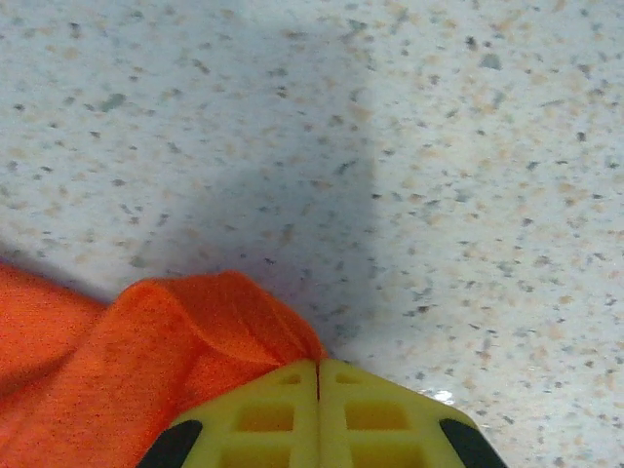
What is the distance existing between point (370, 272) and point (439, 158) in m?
0.036

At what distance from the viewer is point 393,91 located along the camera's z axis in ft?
0.331

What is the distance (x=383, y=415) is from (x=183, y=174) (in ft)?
0.256

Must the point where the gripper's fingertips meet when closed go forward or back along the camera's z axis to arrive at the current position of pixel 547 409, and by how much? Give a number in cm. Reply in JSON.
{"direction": "forward", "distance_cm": 2.0}

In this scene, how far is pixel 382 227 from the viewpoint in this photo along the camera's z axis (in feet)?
0.347

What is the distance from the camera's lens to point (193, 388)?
108 millimetres

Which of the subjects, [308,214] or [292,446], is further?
[308,214]

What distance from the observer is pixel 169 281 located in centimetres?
9.9

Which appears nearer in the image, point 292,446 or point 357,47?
point 292,446

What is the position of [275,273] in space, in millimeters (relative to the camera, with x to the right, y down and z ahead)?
(-11, 10, 108)

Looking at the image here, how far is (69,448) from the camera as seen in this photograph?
0.332 ft

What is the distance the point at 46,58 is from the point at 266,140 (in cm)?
6.3

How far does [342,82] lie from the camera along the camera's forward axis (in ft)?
0.330

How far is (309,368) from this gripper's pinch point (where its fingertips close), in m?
0.011

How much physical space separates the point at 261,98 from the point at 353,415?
0.261 ft

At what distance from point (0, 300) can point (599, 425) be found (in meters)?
0.177

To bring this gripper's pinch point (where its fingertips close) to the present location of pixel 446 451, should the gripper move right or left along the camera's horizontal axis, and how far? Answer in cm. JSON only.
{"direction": "right", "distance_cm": 1.8}

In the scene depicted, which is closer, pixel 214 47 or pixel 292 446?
pixel 292 446

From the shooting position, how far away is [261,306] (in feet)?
0.337

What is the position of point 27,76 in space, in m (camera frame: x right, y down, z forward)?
(-0.077, -0.043, 0.102)

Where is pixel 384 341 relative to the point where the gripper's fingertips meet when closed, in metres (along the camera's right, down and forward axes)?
(0.019, -0.005, 0.017)

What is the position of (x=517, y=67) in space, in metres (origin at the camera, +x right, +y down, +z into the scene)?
(0.054, -0.045, 0.099)

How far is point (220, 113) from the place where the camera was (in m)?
0.102

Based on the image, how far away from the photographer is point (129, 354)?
0.100m

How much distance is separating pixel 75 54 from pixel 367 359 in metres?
0.116
